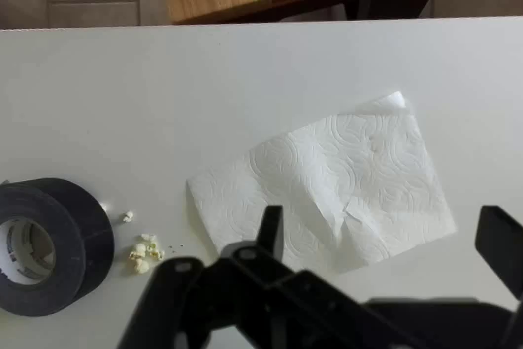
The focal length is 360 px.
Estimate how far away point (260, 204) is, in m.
0.439
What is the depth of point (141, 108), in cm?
44.0
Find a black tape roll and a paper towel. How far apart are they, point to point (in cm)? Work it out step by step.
Black tape roll: at (85, 237), depth ~ 39.5 cm
Paper towel: at (377, 167), depth ~ 42.6 cm
Gap in the image plane ~ 33.3 cm
Depth gap = 42.6 - 39.5 = 3.1 cm
Total distance = sqrt(gap in the image plane**2 + depth gap**2) = sqrt(33.3**2 + 3.1**2) = 33.4 cm
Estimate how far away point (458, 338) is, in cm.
8.3
